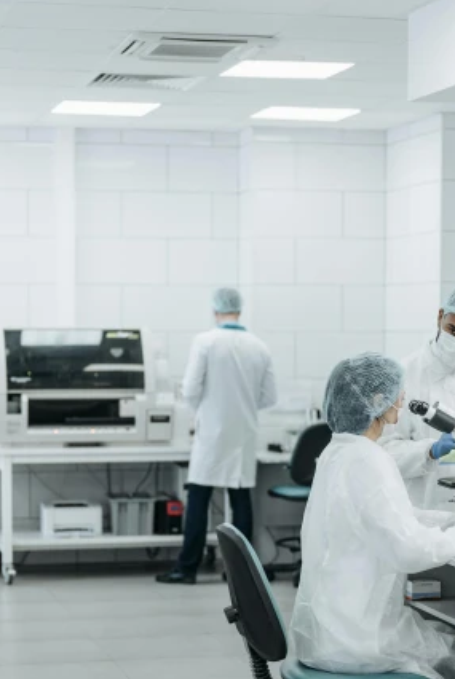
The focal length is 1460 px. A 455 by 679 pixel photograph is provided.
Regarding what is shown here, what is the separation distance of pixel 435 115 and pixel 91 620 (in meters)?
3.24

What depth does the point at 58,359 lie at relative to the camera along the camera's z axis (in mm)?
8028

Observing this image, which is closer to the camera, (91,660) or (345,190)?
(91,660)

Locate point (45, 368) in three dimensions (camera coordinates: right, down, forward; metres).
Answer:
(-0.99, 0.16, 7.99)

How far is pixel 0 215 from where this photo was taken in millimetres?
8477

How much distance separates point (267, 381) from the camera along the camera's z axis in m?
7.77

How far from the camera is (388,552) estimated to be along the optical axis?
3508 mm

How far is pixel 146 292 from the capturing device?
8.65 meters

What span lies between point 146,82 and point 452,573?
3645 millimetres

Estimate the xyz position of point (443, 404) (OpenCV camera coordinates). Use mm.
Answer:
(673, 202, 4555)

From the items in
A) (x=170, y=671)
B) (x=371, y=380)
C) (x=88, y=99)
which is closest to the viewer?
(x=371, y=380)

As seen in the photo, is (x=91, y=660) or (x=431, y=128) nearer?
(x=91, y=660)

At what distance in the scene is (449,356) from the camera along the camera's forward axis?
4.61m

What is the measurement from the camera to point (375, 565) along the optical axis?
3.56m

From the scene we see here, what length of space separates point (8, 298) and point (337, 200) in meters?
1.99

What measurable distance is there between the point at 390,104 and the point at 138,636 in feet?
9.96

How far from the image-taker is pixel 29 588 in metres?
7.67

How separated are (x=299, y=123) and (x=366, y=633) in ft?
17.3

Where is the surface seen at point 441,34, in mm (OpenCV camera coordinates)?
(726, -1036, 5011)

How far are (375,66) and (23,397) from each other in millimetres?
2702

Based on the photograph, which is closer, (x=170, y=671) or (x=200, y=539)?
(x=170, y=671)

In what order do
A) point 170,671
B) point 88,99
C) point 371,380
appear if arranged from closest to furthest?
point 371,380 < point 170,671 < point 88,99

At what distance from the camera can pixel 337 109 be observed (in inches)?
308
